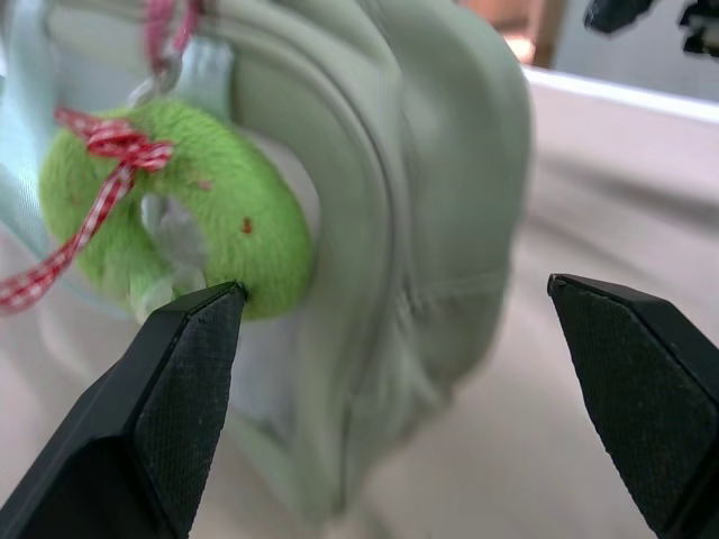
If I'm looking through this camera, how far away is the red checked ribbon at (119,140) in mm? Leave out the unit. 97
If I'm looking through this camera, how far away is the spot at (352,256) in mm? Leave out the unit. 104
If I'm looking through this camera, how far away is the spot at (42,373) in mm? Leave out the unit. 200
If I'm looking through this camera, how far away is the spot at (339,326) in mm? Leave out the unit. 111
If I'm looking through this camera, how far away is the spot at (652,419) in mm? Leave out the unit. 68
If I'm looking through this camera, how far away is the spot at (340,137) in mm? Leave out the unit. 96
